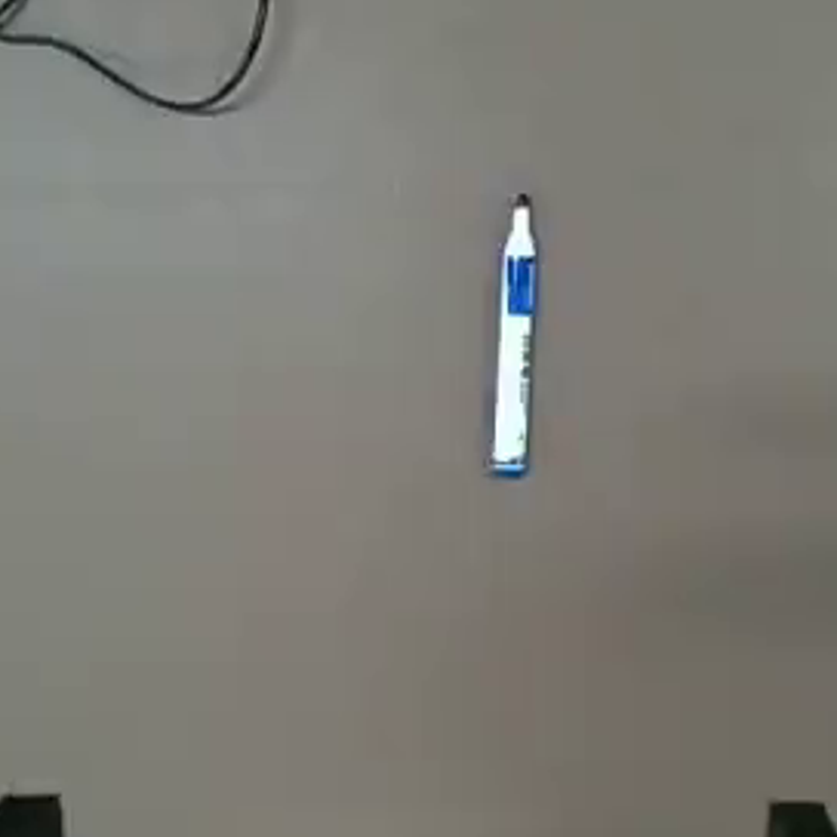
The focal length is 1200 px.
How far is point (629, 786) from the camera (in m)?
0.613
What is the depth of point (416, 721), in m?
0.612
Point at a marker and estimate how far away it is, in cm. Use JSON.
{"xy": [509, 343], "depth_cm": 58.2}
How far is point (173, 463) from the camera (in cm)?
59.9
